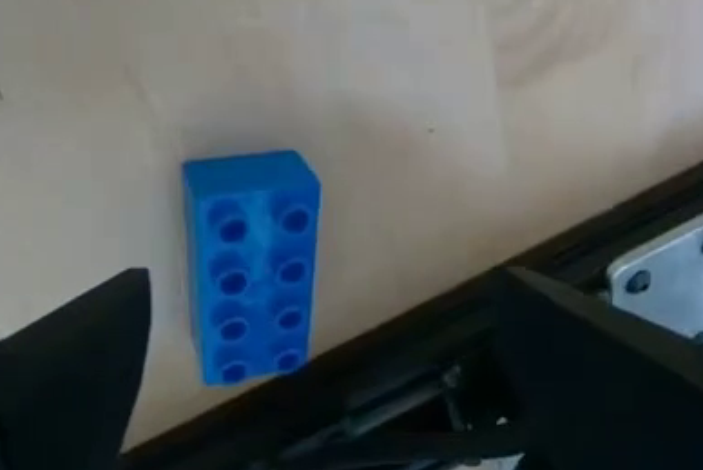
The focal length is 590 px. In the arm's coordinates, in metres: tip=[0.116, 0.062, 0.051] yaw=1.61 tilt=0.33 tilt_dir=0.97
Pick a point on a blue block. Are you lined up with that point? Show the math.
Blue block: at (250, 193)
Spot straight below the gripper: (278, 200)
Offset right in the picture ≈ -0.006 m
Offset up in the picture ≈ 0.003 m
Picture right, in the arm's axes = (cos(yaw), sin(yaw)) = (cos(1.61), sin(1.61)) = (-0.039, 0.999)
Picture up, in the arm's axes = (-sin(yaw), cos(yaw)) = (-0.999, -0.039)
Move = offset right × picture right + offset up × picture up = -0.006 × (-0.039, 0.999) + 0.003 × (-0.999, -0.039) = (-0.003, -0.006) m
New position = tip + move = (0.116, 0.062) + (-0.003, -0.006) = (0.113, 0.056) m
Length of the move = √((-0.003)² + (-0.006)²) = 0.007 m
Lined up (within 0.02 m)? 0.007 < 0.02, so yes
